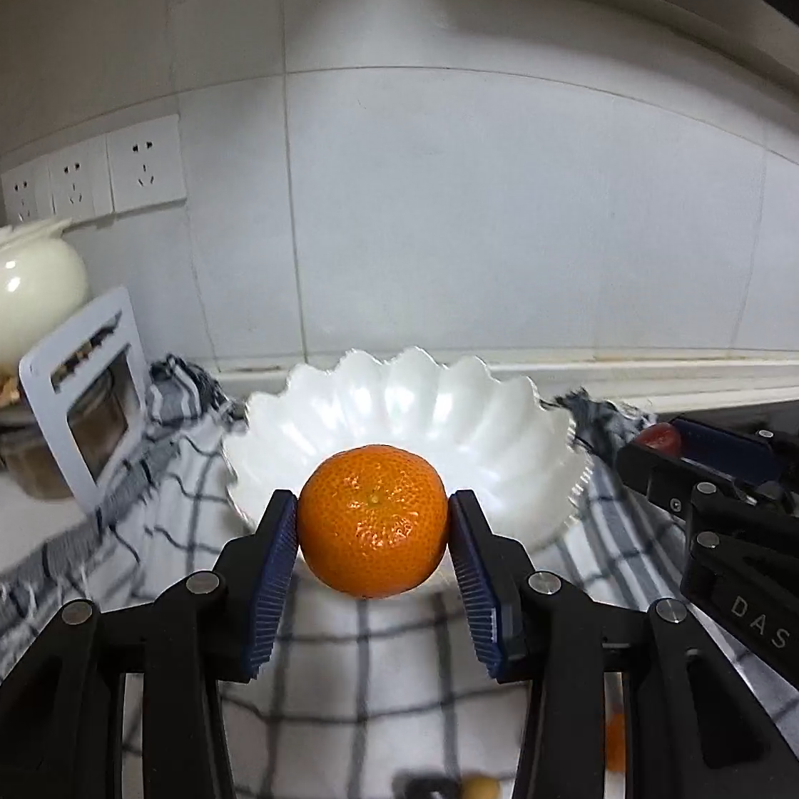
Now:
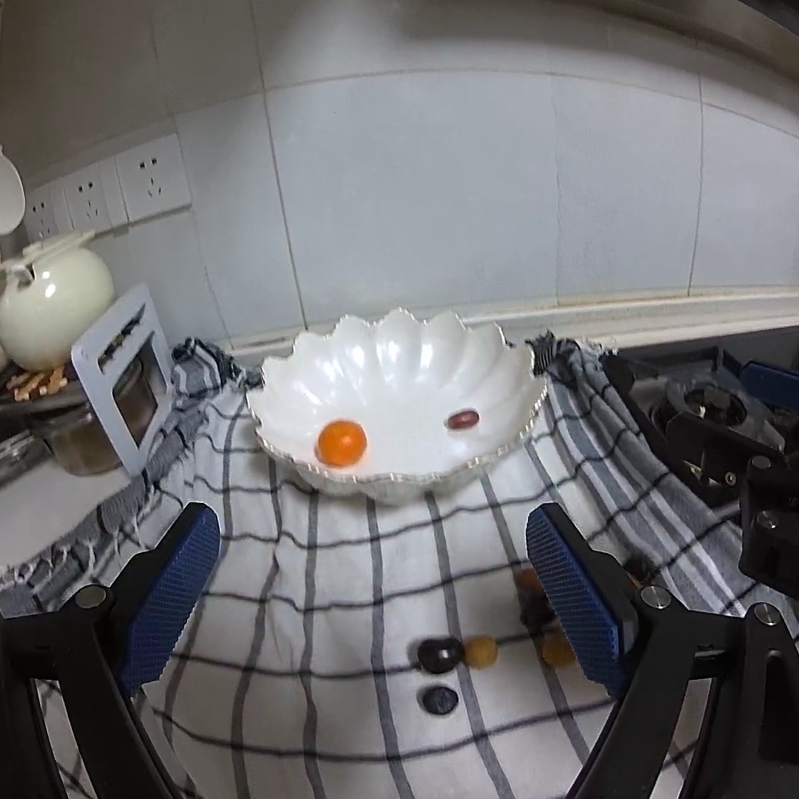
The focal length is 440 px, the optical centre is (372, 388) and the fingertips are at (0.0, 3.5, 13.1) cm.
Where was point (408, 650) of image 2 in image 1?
[392, 781]
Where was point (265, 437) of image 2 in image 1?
[235, 494]
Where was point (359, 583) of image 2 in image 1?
[339, 693]
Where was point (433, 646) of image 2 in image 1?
[424, 787]
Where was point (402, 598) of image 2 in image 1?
[391, 717]
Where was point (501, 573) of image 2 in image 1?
[513, 694]
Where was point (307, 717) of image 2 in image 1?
out of view
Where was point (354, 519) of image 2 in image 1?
[341, 609]
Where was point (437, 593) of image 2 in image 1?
[434, 715]
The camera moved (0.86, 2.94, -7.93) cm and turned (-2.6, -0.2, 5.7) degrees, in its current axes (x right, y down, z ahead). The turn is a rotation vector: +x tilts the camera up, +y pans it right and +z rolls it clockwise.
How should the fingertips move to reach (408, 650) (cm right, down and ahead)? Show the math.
Match in image 1: (392, 781)
Lens distortion: too large to triangulate
Depth ≈ 25.9 cm
Right of the camera ≈ 2.4 cm
Down from the camera ≈ 17.7 cm
Offset = (right, down, depth) − fingertips = (2.4, 17.7, 25.9) − (0.0, 3.5, 13.1) = (2.4, 14.2, 12.8) cm
Between the fingers? no
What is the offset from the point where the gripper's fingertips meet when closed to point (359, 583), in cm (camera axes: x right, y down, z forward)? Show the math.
Match in image 1: (339, 693)
Lens distortion: too large to triangulate
Depth ≈ 30.9 cm
Right of the camera ≈ -1.0 cm
Down from the camera ≈ 14.8 cm
Offset = (right, down, depth) − fingertips = (-1.0, 14.8, 30.9) − (0.0, 3.5, 13.1) = (-1.0, 11.3, 17.8) cm
Between the fingers? no
